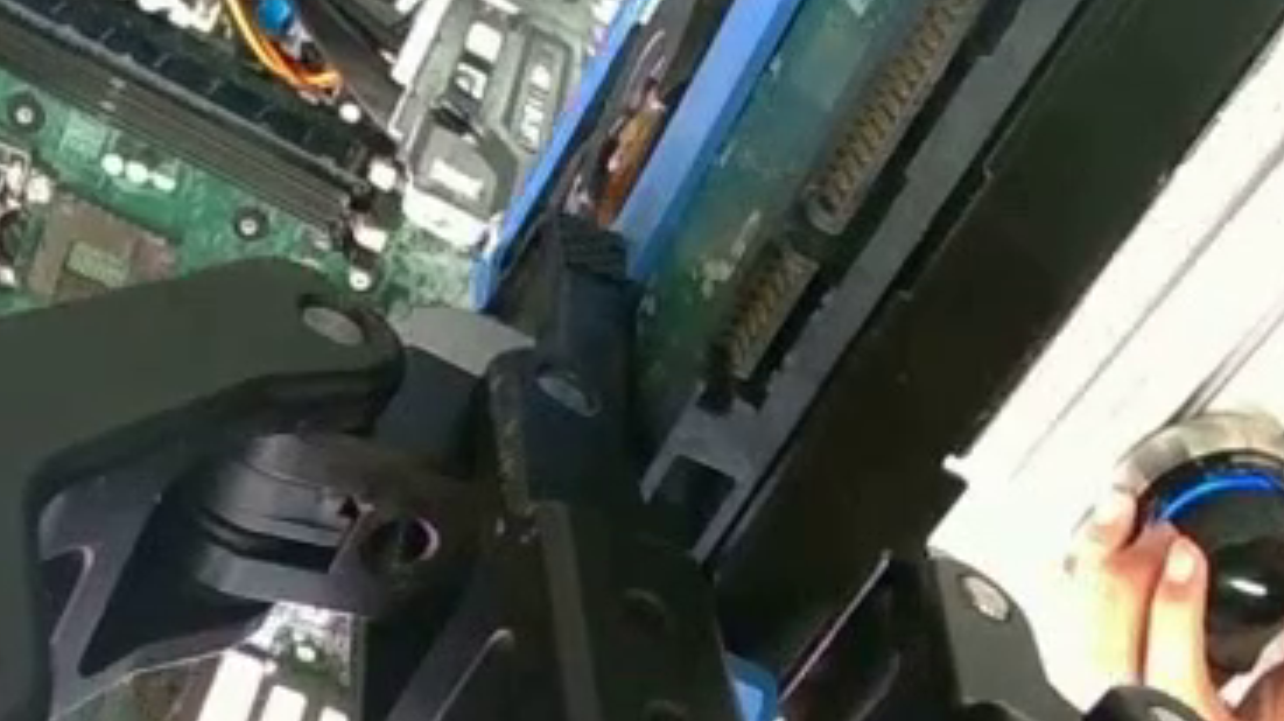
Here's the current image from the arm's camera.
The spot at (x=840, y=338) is 32.8cm above the table.
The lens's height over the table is 43.2cm.
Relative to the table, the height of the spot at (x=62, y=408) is 35.7cm.
